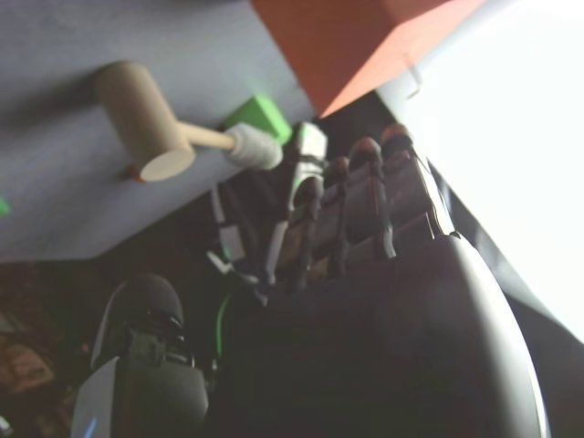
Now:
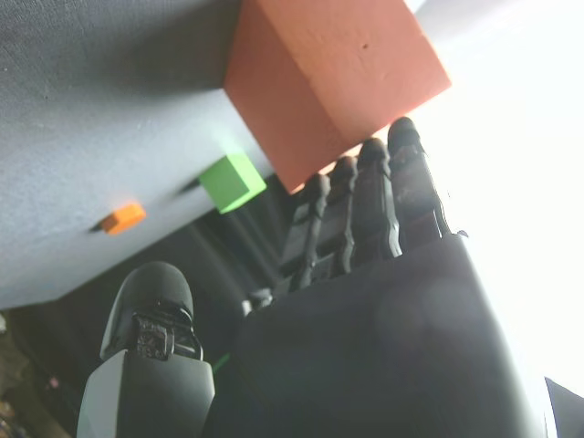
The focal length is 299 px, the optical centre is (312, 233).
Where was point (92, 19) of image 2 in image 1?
out of view
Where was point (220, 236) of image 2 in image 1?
[247, 200]
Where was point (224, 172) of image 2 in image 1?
[251, 118]
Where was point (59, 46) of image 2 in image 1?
out of view
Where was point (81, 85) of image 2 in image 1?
out of view
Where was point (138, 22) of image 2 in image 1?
out of view
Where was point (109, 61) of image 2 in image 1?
out of view
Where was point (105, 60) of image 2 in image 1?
out of view
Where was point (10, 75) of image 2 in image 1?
out of view
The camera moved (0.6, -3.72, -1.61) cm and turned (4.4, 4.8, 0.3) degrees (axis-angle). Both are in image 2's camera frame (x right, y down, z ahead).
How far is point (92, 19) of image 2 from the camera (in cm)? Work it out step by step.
Match in image 1: out of view, so can't triangulate
Depth ≈ 12.5 cm
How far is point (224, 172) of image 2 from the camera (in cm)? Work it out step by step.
Match in image 1: (251, 118)
Lens distortion: small
Without the rotation = (251, 118) rotated by (-4.4, -4.8, -0.3) degrees = (226, 142)
Shift in y = 142 − 172 = -30 px
Pixels from centre = 142 − 233 = -91 px
Depth = (focal length × move down − pixels from centre × move ahead) ÷ shift = (299 × (-3.72) − (-91) × (-1.61)) ÷ (-30) = (-1112.28 − 146.51) ÷ (-30) = -1258.79 ÷ (-30) = 42.0 cm
